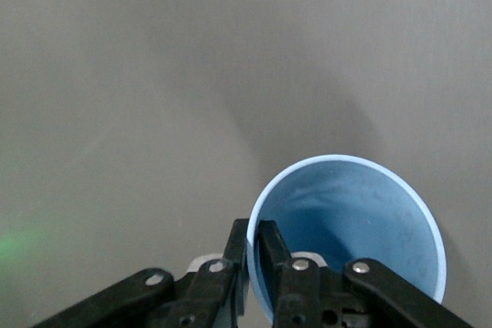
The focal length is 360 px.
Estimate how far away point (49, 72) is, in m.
0.37
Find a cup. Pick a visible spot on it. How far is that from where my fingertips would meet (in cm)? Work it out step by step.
Where the fingertips would meet: pixel (259, 256), depth: about 16.4 cm
Cup: pixel (341, 208), depth: about 18.6 cm
Forward = object depth - fingertip depth = 18.6 - 16.4 = 2.2 cm
Right of the fingertips: about 4.1 cm
Down from the fingertips: about -1.6 cm
Distance = sqrt(forward^2 + right^2 + down^2) = sqrt(2.2^2 + 4.1^2 + (-1.6)^2) = 4.9 cm
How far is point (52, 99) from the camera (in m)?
0.37
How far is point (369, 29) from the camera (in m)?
0.22
